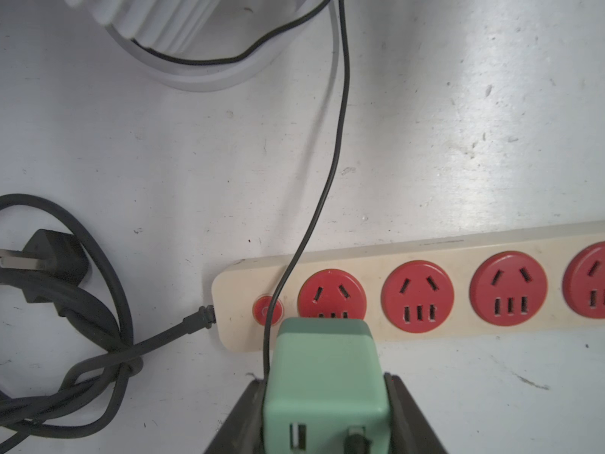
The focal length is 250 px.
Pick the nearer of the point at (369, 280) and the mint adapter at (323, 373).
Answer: mint adapter at (323, 373)
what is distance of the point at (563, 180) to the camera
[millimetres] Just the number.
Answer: 151
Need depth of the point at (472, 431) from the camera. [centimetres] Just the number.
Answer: 17.9
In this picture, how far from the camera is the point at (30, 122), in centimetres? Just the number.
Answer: 15.6
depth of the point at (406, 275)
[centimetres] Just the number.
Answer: 13.0
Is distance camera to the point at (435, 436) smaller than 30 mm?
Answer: No.
